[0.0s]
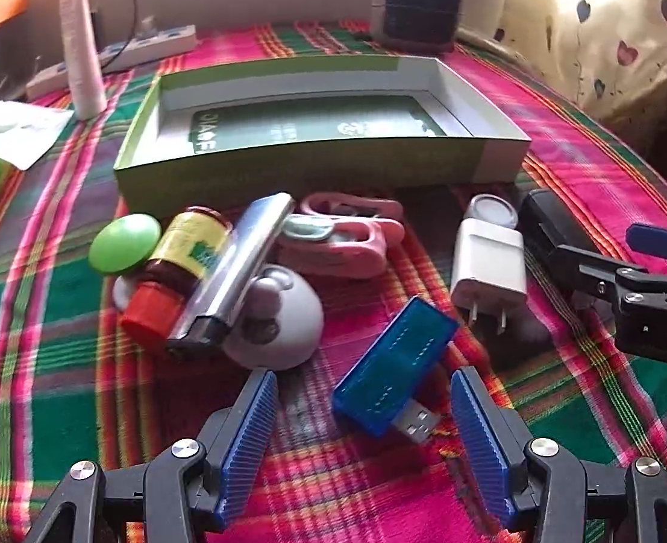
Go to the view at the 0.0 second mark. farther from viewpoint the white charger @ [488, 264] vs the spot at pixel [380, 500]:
the white charger @ [488, 264]
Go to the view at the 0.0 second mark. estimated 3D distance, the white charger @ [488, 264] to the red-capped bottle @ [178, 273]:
4.9 in
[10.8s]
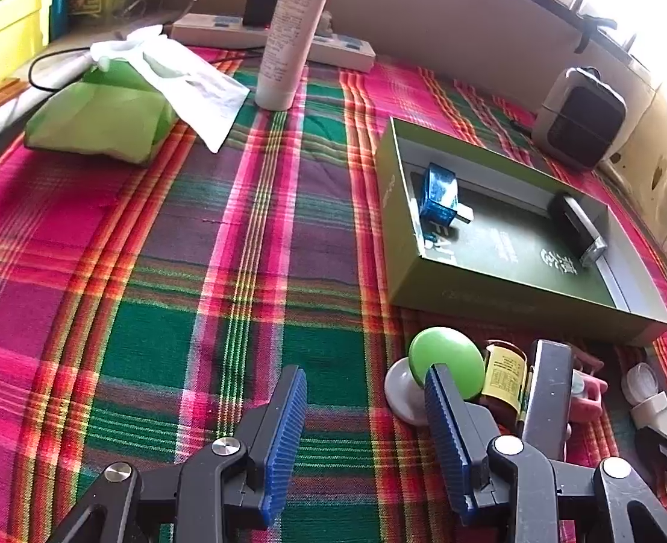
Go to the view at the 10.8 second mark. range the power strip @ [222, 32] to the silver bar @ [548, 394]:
18.2 in
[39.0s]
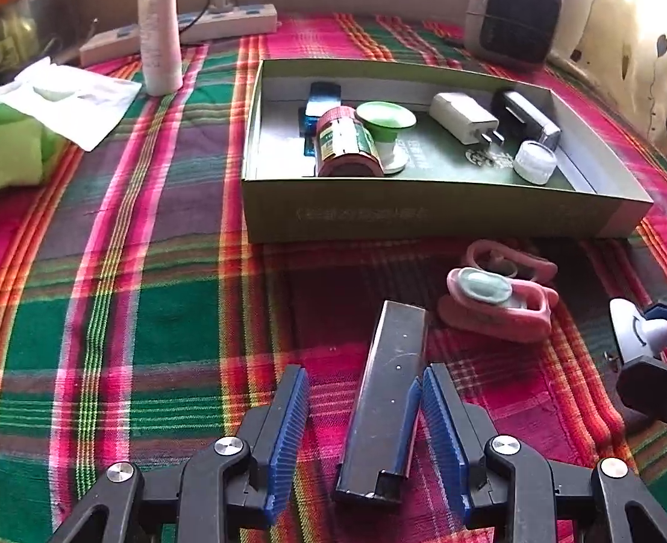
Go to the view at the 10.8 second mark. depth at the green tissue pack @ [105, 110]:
6.8 in
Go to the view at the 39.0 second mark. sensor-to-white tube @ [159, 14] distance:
8.2 in
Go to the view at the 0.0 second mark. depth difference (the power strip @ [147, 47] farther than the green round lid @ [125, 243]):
9.6 in
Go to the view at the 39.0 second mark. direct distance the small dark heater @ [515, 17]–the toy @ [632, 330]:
16.4 in
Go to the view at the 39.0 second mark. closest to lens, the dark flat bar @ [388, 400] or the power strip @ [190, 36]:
the dark flat bar
